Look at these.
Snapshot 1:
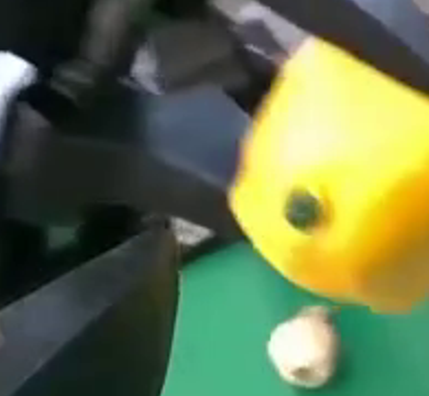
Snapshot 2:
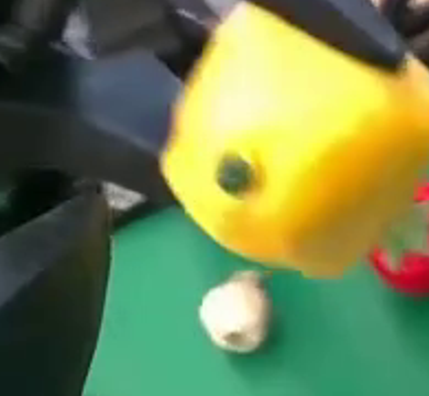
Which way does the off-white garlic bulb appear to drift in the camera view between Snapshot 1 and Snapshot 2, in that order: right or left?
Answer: Left.
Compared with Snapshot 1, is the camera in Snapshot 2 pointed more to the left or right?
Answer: Right.
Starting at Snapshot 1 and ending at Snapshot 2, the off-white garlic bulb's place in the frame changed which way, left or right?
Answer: Left.
